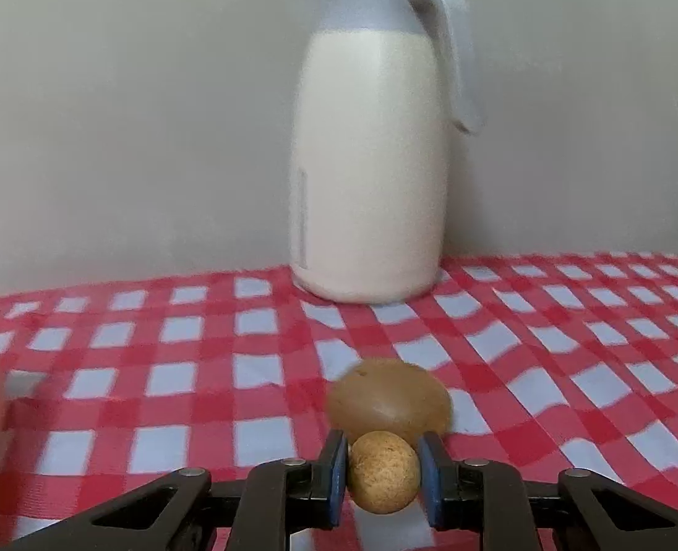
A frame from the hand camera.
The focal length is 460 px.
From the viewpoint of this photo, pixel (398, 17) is 0.28 m away.
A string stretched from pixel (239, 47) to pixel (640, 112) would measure 0.48 m.
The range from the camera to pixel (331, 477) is 0.10 m.
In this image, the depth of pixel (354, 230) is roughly 0.33 m.
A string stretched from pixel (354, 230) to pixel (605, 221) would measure 0.38 m.
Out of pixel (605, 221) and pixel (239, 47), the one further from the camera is pixel (605, 221).
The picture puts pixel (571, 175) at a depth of 0.49 m.
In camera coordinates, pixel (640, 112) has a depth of 0.47 m.
